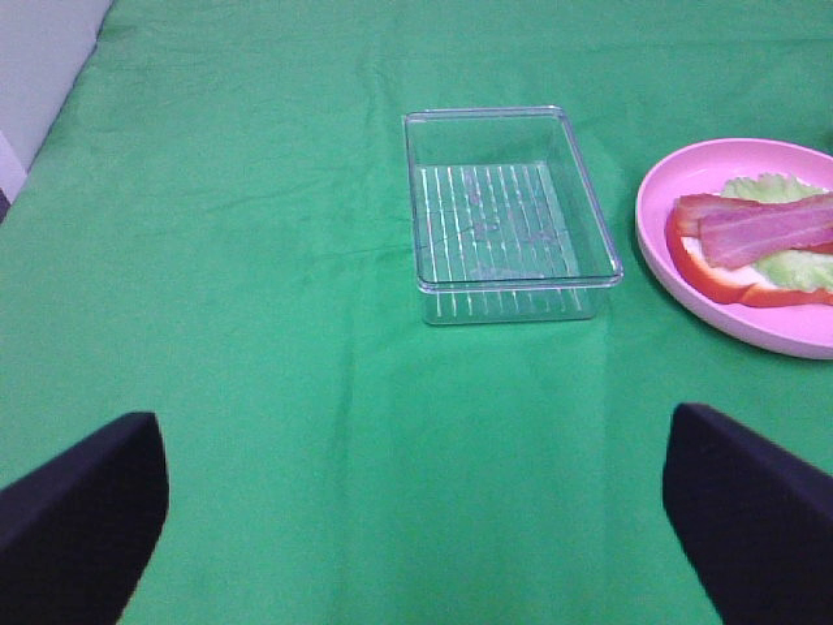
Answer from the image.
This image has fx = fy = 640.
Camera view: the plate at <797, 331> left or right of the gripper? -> right
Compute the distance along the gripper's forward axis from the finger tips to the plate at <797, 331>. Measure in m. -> 0.291 meters
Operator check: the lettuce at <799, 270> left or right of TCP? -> right
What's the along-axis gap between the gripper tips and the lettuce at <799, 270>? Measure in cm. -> 31.5 centimeters
